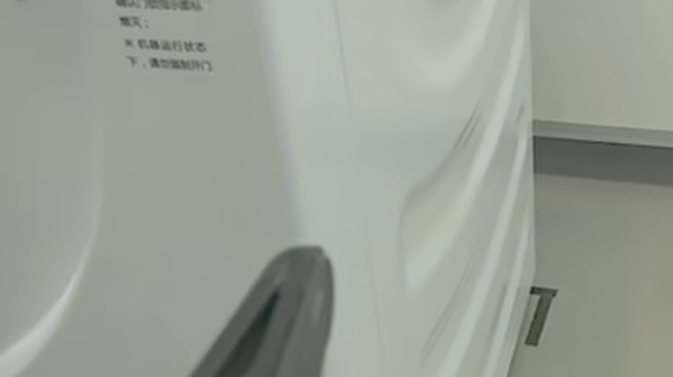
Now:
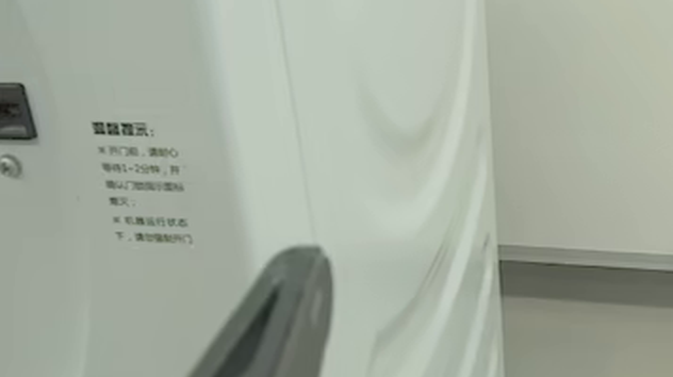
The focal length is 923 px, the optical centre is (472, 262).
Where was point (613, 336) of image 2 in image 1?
[646, 218]
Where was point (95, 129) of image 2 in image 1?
out of view
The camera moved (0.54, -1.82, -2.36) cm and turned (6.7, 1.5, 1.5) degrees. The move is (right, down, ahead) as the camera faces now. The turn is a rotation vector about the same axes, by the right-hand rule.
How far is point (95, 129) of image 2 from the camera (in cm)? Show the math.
Same point in image 1: out of view, so can't triangulate
Estimated depth ≈ 30.9 cm
